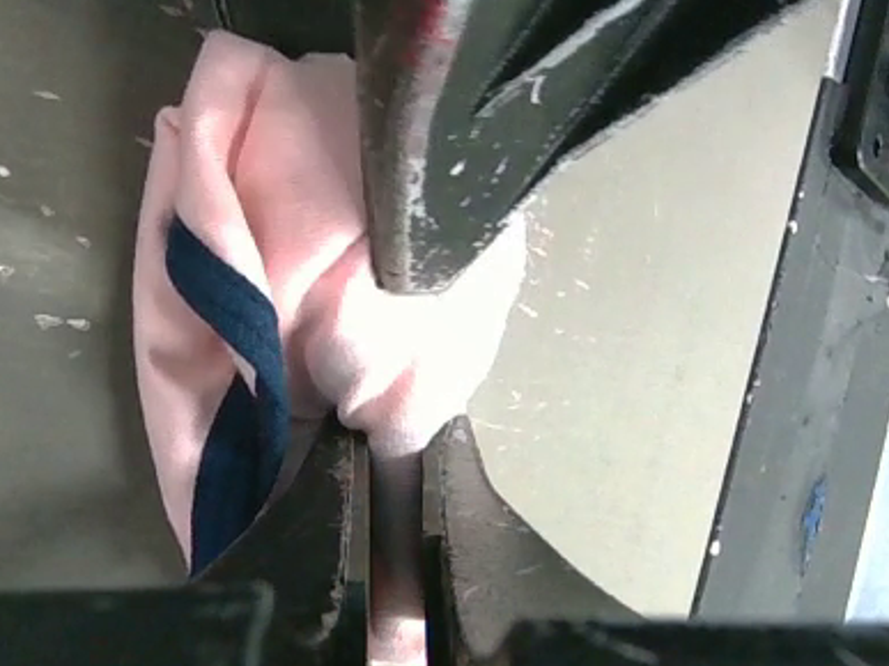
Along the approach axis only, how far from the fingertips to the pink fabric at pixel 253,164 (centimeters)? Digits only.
1.1
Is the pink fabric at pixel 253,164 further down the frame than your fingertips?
no
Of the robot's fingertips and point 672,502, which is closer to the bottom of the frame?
point 672,502
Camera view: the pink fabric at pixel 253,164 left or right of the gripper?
left
